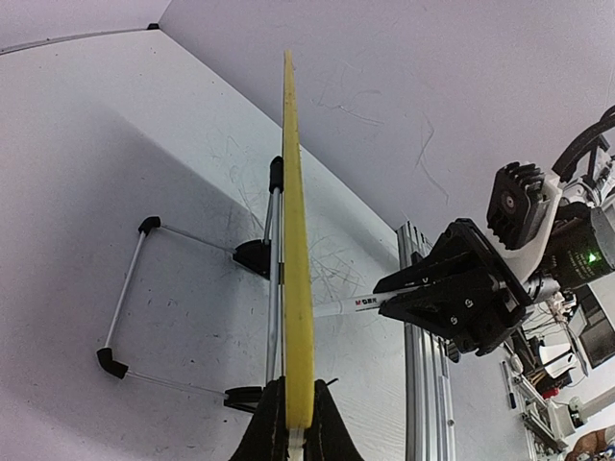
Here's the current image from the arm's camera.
**Question:** Depth check: which is nearer the camera, the spot at pixel (x=228, y=309) or the spot at pixel (x=278, y=84)?
**Answer:** the spot at pixel (x=228, y=309)

**Question:** i need the depth for the spot at pixel (x=238, y=276)
(Unit: centimetres) Round it. Don't use digits.
**Answer:** thirty-four centimetres

**Question:** Estimate the camera's range to the spot at pixel (x=450, y=33). (Unit: centimetres) Round it. Don't use digits.
**Answer:** fifty-one centimetres

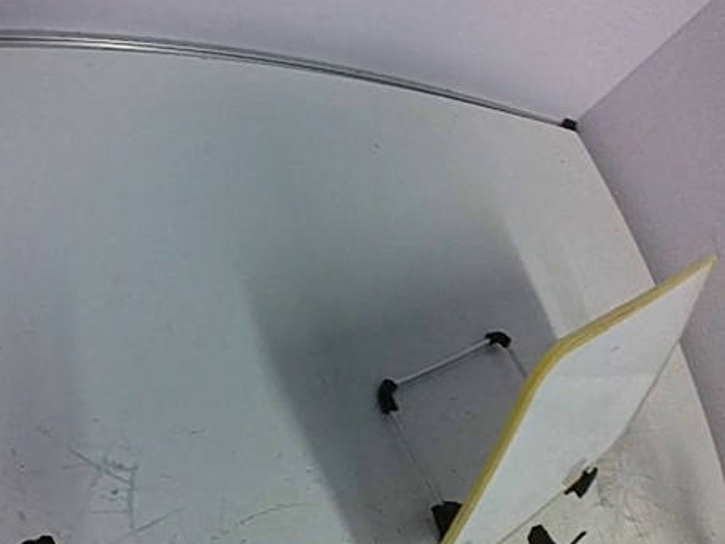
**Question:** Depth check: which is nearer the camera, the spot at pixel (x=530, y=289) or the spot at pixel (x=403, y=449)?
**Answer:** the spot at pixel (x=403, y=449)

**Question:** i need the depth for the spot at pixel (x=78, y=189)
(Unit: centimetres) Round it. Don't use digits.
**Answer:** thirty-four centimetres

**Question:** Estimate the camera's range to the spot at pixel (x=208, y=295). (Unit: centimetres) Round it. Don't use digits.
**Answer:** thirty-six centimetres

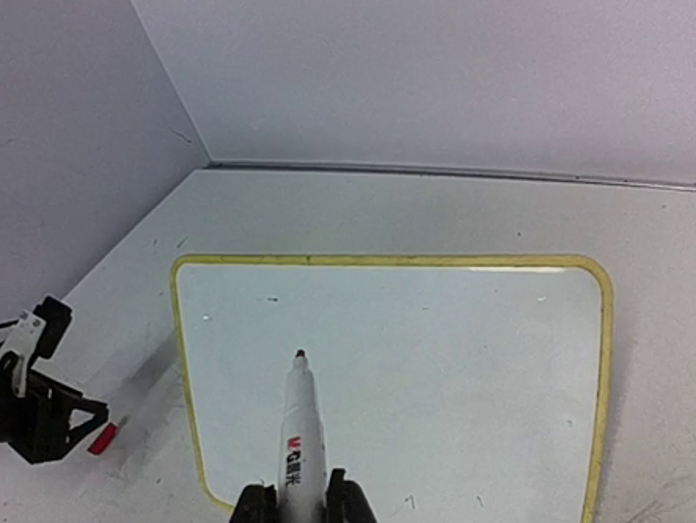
**Question:** Depth check: which is nearer the camera, the spot at pixel (x=87, y=465) or the spot at pixel (x=95, y=388)?
**Answer:** the spot at pixel (x=87, y=465)

**Question:** i need the depth for the spot at pixel (x=681, y=47)
(Unit: centimetres) Round it. Don't use digits.
**Answer:** forty-six centimetres

**Question:** Estimate the camera's range to the spot at pixel (x=159, y=374). (Unit: centimetres) Round it. Don't use digits.
**Answer:** fifty-nine centimetres

